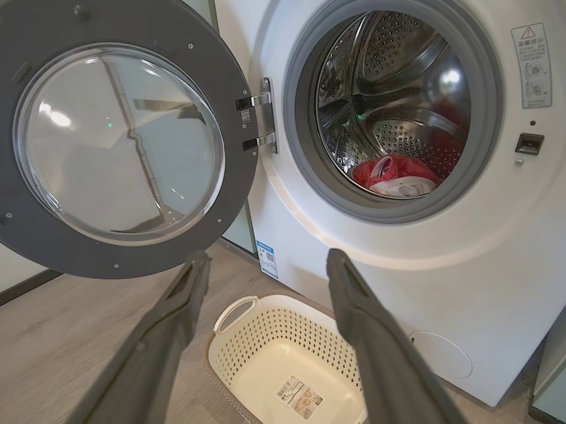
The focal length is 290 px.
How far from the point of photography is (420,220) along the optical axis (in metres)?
0.463

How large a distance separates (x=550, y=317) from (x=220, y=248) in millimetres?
887

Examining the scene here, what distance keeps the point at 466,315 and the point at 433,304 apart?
4.7 centimetres

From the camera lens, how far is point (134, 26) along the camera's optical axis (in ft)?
1.196

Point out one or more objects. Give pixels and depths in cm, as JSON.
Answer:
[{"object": "clothes", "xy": [396, 174], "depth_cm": 60.3}, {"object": "washing machine", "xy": [479, 294], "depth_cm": 42.8}, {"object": "cream basket", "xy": [283, 354], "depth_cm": 64.0}]

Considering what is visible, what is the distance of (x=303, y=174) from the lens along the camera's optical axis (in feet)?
1.859

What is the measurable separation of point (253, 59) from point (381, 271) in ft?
1.440

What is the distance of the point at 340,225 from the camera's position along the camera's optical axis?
570 millimetres

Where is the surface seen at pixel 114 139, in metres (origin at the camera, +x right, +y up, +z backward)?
(-0.255, 0.110, -0.417)

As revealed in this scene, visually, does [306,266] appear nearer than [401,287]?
No

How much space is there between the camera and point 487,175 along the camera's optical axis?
0.363 meters

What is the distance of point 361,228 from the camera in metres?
0.541

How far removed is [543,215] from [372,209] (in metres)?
0.224

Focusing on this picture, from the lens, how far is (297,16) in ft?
1.351

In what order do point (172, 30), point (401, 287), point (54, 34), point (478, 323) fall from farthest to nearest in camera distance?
point (401, 287) > point (478, 323) > point (172, 30) > point (54, 34)

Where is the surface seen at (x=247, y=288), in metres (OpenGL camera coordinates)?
(-0.107, -0.229, -0.849)

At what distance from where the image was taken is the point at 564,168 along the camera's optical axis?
29.8cm

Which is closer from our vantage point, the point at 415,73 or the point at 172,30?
the point at 172,30
